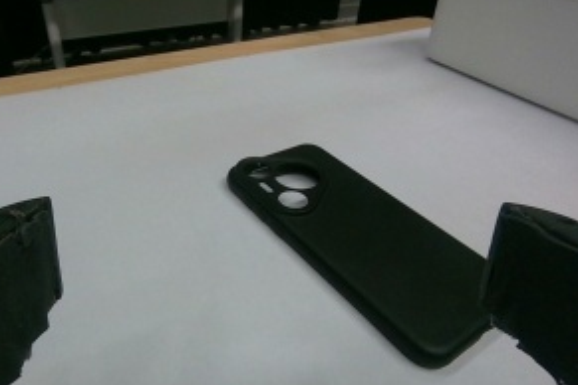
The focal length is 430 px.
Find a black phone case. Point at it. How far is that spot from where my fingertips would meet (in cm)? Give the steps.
Where the fingertips would meet: at (267, 229), depth ≈ 11.4 cm
Black phone case: at (360, 247), depth ≈ 22.7 cm
Ahead = object depth - fingertip depth = 22.7 - 11.4 = 11.3 cm
Right of the fingertips ≈ 5.9 cm
Down from the fingertips ≈ 1.7 cm
Straight-line distance = sqrt(ahead^2 + right^2 + down^2) = sqrt(11.3^2 + 5.9^2 + 1.7^2) = 12.9 cm
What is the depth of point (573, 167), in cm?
31.6
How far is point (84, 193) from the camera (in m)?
0.269
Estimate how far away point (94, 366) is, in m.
0.178
